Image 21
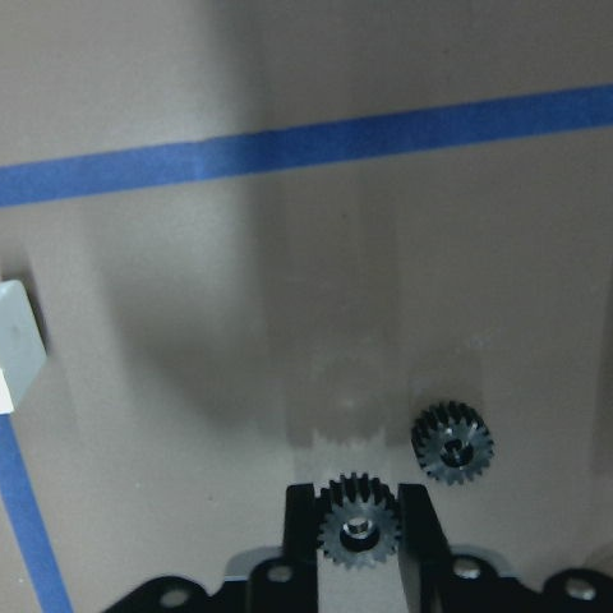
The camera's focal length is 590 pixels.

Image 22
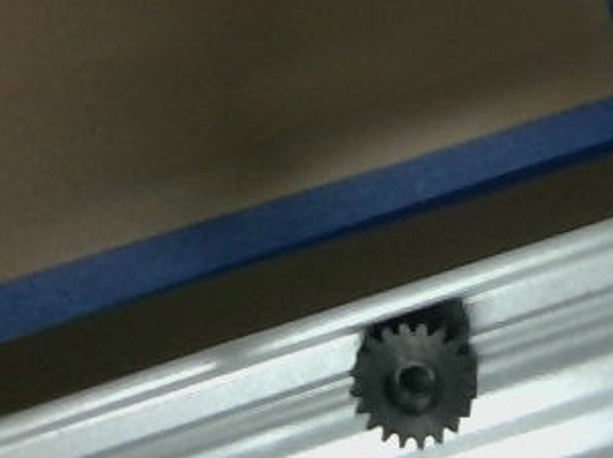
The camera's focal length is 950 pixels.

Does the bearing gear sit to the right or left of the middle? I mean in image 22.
right
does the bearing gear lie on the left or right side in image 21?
right
